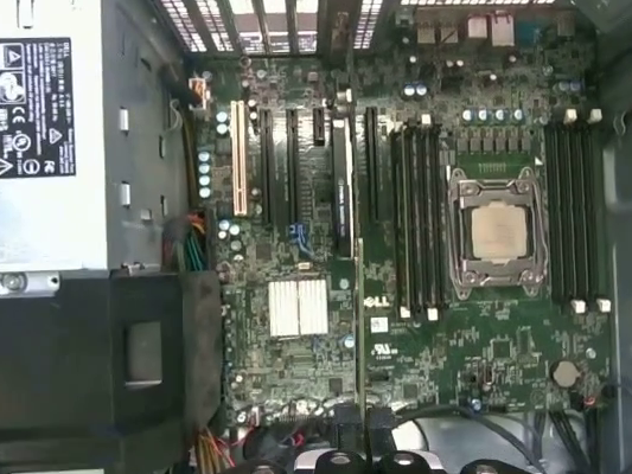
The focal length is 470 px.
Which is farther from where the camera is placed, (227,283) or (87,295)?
(227,283)

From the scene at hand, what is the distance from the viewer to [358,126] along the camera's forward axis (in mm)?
369

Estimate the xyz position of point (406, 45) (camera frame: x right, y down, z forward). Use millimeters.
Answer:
(71, -151, 370)

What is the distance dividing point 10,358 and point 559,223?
37.0cm

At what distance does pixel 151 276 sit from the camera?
9.21 inches

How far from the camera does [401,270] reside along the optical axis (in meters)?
0.363

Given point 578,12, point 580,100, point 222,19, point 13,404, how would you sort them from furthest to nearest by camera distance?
point 580,100 → point 578,12 → point 222,19 → point 13,404

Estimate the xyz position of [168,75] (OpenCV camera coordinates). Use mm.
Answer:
(-94, -104, 306)

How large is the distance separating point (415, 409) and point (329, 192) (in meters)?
0.182

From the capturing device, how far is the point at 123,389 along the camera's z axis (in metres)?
0.219

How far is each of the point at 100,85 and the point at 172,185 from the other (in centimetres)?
11.1

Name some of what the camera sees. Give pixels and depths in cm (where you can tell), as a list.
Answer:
- CPU socket [498,232]: 35.9 cm
- ram [361,313]

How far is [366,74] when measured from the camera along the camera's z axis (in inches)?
14.61

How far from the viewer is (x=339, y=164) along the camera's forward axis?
0.980 ft

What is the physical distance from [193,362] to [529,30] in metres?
0.346

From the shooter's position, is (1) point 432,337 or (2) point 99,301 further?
(1) point 432,337

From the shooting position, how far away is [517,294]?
365mm

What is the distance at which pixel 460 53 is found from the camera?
371mm
